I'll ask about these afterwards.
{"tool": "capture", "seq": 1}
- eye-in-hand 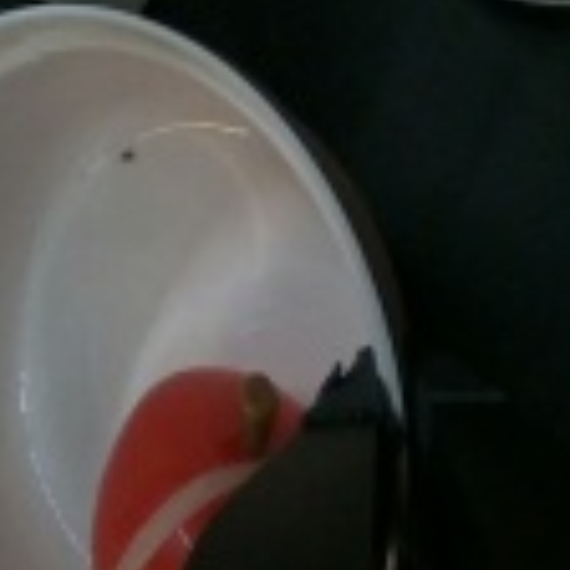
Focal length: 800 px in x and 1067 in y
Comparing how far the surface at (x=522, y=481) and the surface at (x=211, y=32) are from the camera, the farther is the surface at (x=211, y=32).
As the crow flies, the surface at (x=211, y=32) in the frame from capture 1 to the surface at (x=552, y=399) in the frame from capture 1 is 13.6cm.
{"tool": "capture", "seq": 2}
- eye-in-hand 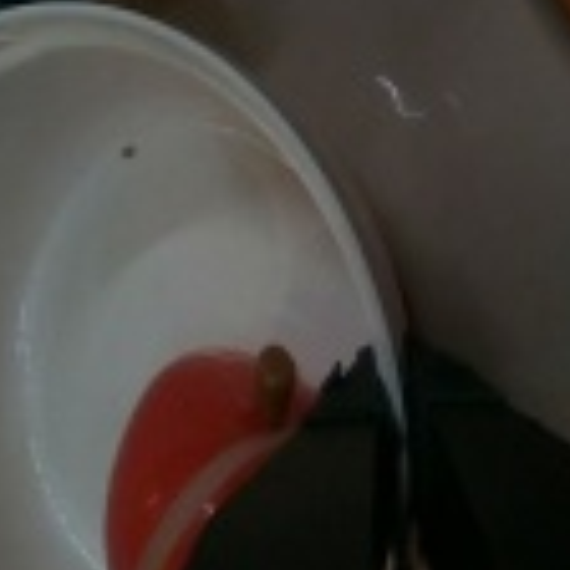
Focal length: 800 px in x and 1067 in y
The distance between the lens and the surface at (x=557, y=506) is 8.4cm.
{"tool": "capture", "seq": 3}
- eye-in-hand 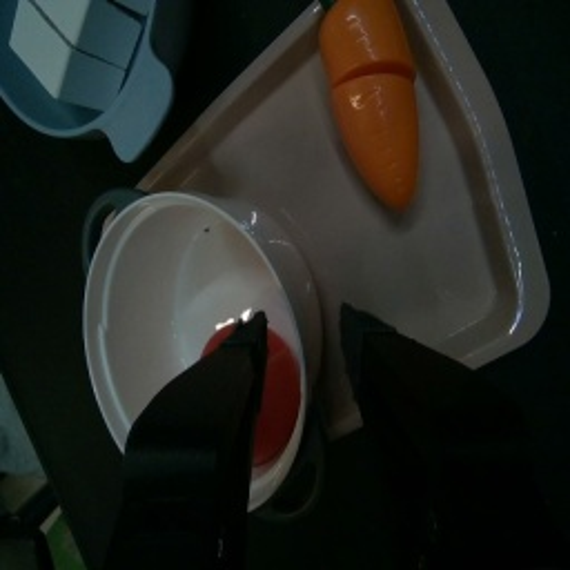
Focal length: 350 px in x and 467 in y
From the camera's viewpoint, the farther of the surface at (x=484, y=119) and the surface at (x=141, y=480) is the surface at (x=484, y=119).
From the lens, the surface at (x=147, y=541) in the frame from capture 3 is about 6.5cm away.
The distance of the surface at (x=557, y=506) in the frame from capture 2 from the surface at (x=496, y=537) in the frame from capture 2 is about 0.8cm.
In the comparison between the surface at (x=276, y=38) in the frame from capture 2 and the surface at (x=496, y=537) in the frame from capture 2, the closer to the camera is the surface at (x=496, y=537) in the frame from capture 2.
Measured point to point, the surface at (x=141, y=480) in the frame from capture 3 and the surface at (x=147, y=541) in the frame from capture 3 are 0.9cm apart.
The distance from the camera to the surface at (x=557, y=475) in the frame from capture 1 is 9.0cm.
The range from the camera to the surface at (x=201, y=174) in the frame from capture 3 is 23.2cm.
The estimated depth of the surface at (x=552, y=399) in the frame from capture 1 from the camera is 21.7cm.
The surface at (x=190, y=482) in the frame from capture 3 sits 7.0cm from the camera.
